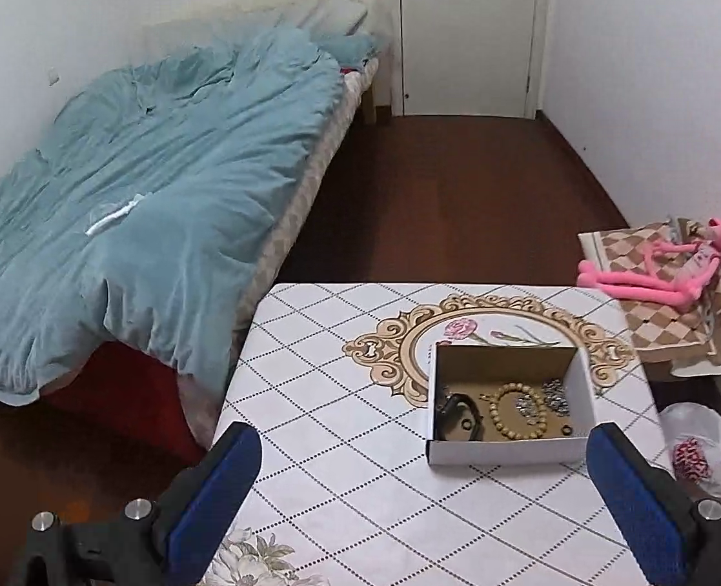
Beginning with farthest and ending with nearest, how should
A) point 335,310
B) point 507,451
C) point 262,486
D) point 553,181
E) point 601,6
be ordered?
point 553,181
point 601,6
point 335,310
point 262,486
point 507,451

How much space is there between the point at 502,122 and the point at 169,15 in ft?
7.516

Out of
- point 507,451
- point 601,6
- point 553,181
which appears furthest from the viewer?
point 553,181

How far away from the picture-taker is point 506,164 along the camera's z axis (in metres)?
1.816

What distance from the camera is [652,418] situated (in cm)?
38.9

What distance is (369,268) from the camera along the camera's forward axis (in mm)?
1339

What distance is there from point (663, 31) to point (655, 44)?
72 mm

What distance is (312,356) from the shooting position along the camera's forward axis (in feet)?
1.763

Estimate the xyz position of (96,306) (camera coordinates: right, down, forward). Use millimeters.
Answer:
(-366, 13, 457)

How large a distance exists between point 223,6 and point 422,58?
1.279 metres

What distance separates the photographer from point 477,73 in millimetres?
2102

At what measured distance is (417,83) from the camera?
221.0cm

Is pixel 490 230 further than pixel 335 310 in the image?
Yes

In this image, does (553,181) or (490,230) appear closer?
(490,230)

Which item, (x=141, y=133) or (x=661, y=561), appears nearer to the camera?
(x=661, y=561)

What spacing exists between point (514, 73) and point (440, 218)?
135.8 centimetres

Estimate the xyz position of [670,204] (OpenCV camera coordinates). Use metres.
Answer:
(0.976, -0.301, 0.962)

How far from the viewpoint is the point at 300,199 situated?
34.53 inches

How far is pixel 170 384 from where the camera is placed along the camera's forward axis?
54.6cm

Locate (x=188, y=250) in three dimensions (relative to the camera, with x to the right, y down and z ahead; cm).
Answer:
(-24.1, -5.9, 51.4)

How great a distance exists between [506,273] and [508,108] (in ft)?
5.154

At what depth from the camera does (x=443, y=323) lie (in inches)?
21.75

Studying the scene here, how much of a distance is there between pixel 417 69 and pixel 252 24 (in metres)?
1.031
